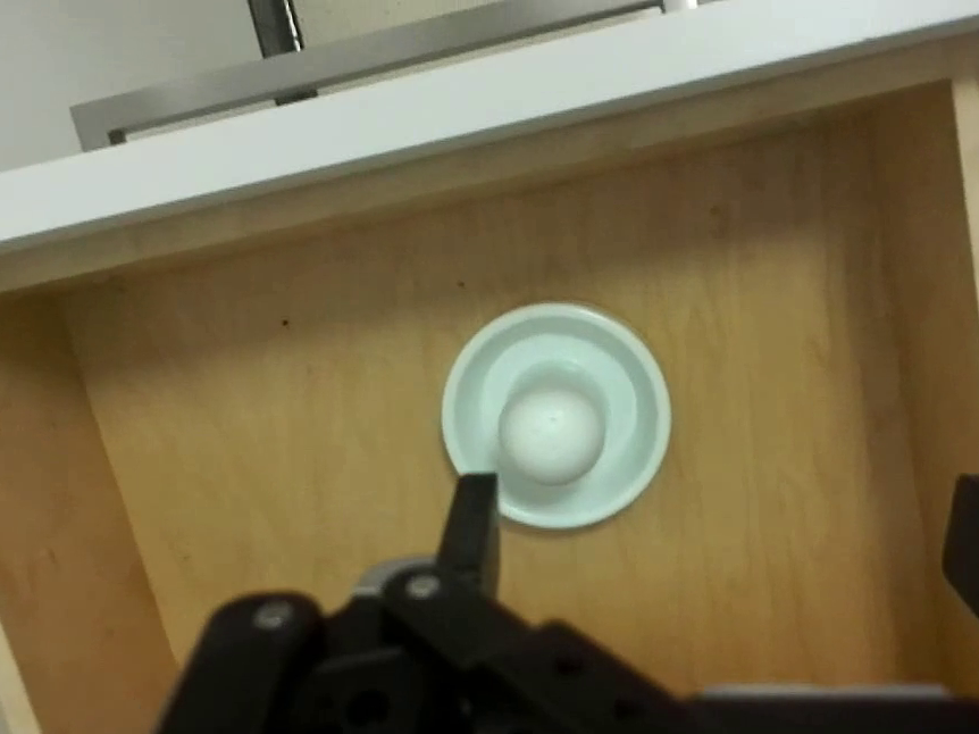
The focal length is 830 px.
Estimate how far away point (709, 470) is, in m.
0.386
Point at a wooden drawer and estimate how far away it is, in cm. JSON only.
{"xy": [162, 378], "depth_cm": 38.5}
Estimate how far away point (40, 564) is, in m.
0.337
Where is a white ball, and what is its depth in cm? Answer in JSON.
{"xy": [551, 424], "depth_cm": 32.3}
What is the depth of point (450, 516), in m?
0.136
